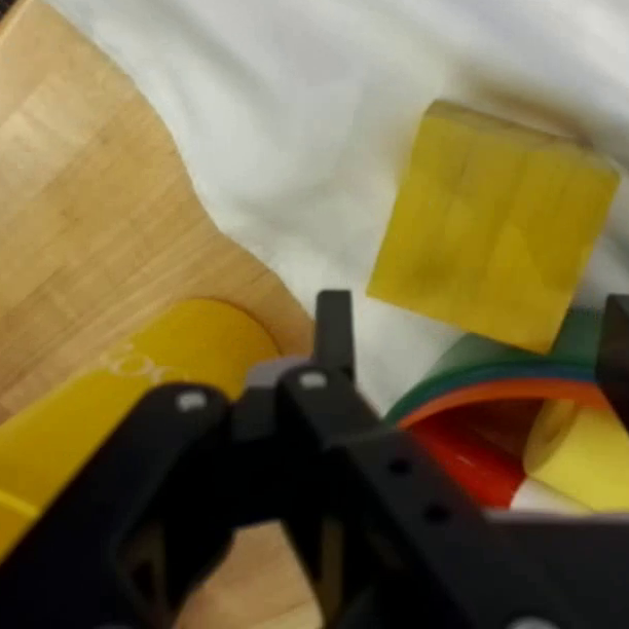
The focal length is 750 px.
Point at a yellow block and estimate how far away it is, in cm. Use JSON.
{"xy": [504, 198], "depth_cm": 18.5}
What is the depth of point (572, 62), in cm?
21.3
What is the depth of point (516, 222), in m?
0.185
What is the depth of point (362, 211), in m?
0.251
